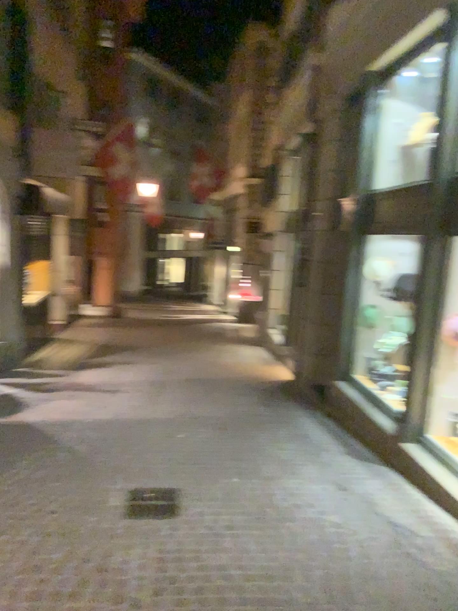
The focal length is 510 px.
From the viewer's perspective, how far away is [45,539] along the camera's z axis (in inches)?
122

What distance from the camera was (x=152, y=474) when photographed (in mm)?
4195

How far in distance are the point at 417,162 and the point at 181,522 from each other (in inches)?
141

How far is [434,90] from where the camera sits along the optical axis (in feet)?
14.4

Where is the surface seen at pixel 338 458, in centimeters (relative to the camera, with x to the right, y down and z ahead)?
(105, 151, 479)

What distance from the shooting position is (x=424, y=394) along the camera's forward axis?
4.62 meters

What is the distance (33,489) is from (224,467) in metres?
1.57

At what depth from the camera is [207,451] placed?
480 centimetres

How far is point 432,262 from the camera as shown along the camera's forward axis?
438cm

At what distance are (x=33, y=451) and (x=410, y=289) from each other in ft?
12.2

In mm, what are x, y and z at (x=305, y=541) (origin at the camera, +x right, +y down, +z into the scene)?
(494, 1553, 3238)

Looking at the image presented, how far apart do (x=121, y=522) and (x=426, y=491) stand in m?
2.36

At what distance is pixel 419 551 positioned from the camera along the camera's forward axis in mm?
3184

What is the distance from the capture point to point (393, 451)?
4.58 metres

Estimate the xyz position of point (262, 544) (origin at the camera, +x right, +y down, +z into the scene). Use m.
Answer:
(0.22, 1.55, 3.19)

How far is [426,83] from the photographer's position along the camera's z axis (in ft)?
15.0
